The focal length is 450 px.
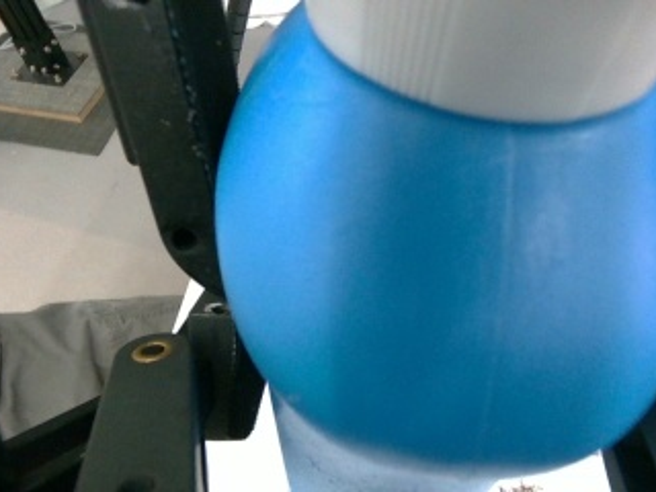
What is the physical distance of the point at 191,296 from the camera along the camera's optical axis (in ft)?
1.097

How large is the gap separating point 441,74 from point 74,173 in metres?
1.414

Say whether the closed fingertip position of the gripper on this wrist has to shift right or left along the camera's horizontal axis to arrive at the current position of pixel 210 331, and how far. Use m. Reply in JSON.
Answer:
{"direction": "left", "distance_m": 0.034}

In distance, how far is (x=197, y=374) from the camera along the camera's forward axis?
0.263 feet

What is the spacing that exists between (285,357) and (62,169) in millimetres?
1426

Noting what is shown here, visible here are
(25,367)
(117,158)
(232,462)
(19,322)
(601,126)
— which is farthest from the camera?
(117,158)

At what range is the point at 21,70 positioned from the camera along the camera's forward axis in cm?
142.8

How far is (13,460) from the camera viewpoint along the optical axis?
0.066 meters

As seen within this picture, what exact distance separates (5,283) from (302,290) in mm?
1275

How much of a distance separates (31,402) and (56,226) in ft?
3.025

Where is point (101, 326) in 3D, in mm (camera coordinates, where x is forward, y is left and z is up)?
(428, 215, -77)

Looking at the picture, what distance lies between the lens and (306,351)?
0.185 ft

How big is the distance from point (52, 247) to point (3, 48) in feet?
2.764

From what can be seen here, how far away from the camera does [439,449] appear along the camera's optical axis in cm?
5.8

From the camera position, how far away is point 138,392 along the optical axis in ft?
0.223

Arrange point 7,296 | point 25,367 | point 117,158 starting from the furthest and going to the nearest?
point 117,158 → point 7,296 → point 25,367

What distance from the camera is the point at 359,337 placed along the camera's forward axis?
2.10 inches

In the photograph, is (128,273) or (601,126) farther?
(128,273)

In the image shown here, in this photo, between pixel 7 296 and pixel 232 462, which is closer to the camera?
pixel 232 462

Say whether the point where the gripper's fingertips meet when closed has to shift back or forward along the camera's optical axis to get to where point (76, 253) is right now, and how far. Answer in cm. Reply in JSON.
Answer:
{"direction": "forward", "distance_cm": 100.4}

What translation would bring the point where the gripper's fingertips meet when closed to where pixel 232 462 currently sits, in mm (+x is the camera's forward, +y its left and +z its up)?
(159, 70, -125)

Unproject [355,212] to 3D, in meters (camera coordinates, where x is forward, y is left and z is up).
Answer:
(0.049, -0.003, 0.004)

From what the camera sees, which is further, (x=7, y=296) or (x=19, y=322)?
(x=7, y=296)

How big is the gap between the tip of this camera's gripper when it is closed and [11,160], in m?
1.489

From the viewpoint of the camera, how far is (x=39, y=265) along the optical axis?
3.602 ft

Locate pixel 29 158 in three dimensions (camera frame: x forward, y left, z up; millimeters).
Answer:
(1276, 841, 246)
